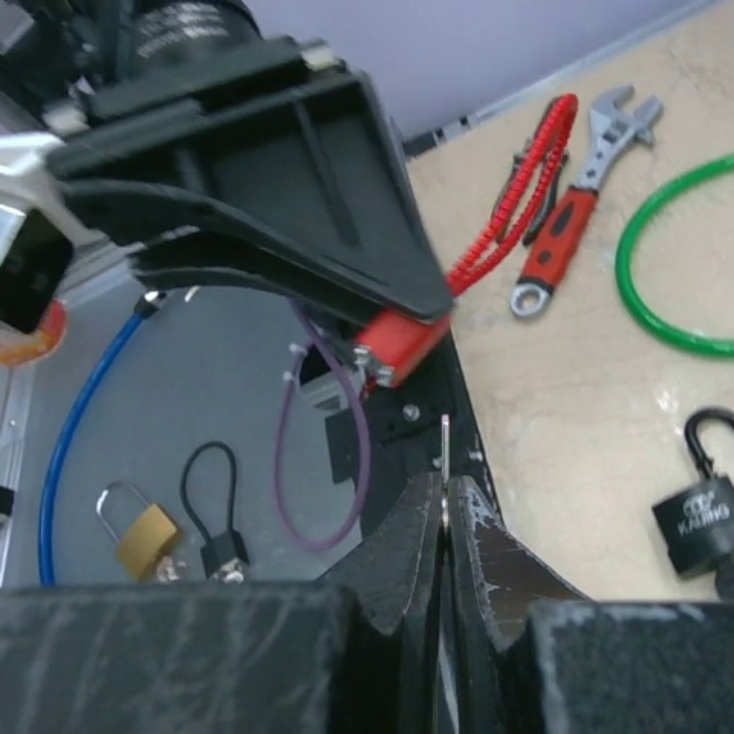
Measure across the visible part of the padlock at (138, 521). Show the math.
Actual size ≈ 4.9 cm
Endpoints: (115, 545), (155, 505)
Size in pixels = √((155 − 115)² + (545 − 505)²) = 57 px
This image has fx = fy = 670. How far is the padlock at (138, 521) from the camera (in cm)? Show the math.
Depth = focal length × actual size ÷ size in pixels = 670 × 4.9 ÷ 57 = 57.6 cm
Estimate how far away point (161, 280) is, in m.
0.253
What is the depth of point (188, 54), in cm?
21.4
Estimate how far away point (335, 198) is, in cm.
20.6
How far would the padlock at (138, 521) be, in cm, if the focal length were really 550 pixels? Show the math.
Depth = focal length × actual size ÷ size in pixels = 550 × 4.9 ÷ 57 = 47.3 cm
